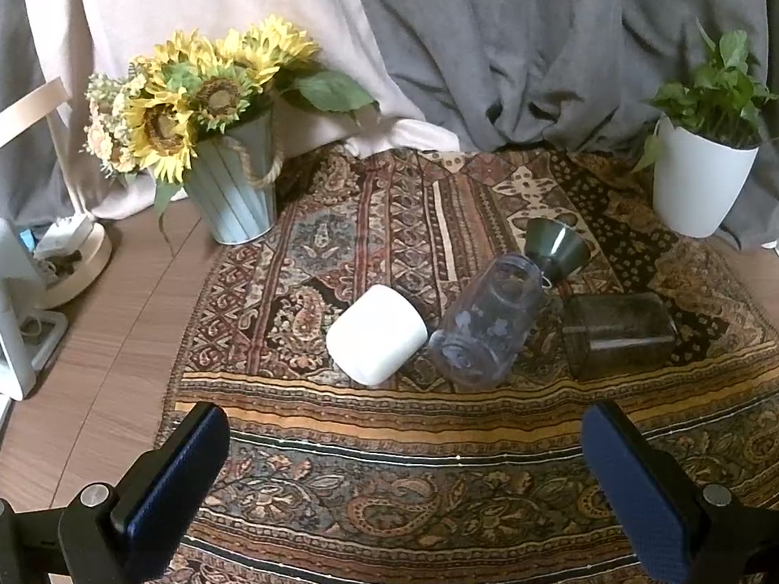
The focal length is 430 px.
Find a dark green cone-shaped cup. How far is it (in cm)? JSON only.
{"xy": [557, 242], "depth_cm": 41.3}
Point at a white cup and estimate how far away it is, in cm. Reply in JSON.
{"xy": [376, 333], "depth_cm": 34.1}
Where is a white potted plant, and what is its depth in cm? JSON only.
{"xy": [700, 180], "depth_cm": 42.1}
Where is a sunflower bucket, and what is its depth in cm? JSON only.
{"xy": [233, 187], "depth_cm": 46.8}
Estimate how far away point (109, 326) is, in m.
0.44
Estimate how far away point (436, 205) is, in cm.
56.7
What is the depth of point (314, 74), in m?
0.48
